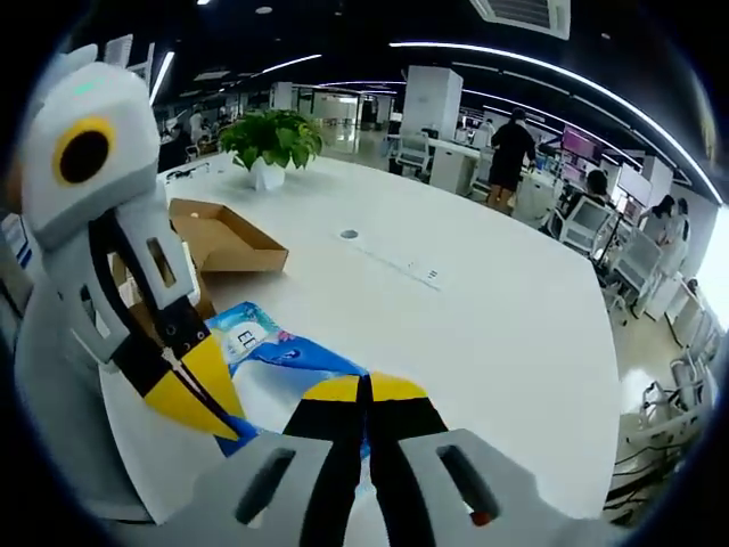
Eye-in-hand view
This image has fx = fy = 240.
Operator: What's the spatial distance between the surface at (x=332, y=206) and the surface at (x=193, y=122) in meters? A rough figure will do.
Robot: approximately 6.4 meters
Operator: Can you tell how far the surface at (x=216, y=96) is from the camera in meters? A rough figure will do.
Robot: approximately 4.2 meters
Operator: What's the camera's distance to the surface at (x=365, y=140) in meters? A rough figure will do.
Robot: approximately 5.2 meters
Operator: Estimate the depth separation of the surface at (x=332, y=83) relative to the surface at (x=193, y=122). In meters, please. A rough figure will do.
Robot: approximately 1.0 meters
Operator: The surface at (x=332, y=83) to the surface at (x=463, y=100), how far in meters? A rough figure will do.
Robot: approximately 3.5 meters
